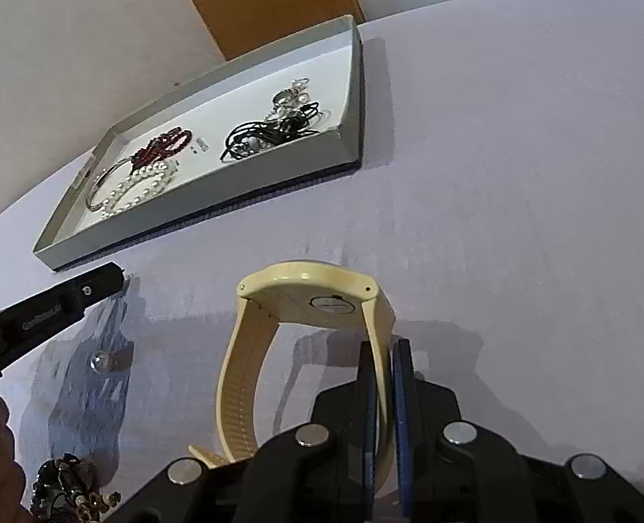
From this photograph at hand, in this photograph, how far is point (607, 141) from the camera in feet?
0.52

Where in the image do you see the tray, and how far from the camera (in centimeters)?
(198, 210), 25.0 centimeters

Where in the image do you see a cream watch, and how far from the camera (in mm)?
(311, 304), 124 mm

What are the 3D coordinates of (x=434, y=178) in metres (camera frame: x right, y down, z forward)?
(0.054, -0.040, 0.190)

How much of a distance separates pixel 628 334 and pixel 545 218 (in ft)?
0.20

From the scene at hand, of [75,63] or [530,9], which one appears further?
[75,63]

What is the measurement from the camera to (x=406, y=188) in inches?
7.62

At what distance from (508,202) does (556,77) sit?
0.366ft

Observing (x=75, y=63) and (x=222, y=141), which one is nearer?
(x=222, y=141)

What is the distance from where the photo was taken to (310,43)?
339mm

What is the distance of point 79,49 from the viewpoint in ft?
1.40

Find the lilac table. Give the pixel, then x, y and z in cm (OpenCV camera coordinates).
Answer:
[586,190], at (11.2, -3.0, 14.8)

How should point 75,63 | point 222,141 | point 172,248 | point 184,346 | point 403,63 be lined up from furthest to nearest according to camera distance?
point 75,63 → point 222,141 → point 403,63 → point 172,248 → point 184,346

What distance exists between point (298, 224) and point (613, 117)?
0.18m

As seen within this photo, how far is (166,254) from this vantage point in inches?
9.82

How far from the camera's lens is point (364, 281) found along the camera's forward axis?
0.369 ft

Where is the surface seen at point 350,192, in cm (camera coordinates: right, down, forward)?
(1.4, -3.5, 20.9)

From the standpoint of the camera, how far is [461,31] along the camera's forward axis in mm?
280

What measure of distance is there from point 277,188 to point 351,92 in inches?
2.77

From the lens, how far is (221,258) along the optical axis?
0.723 ft
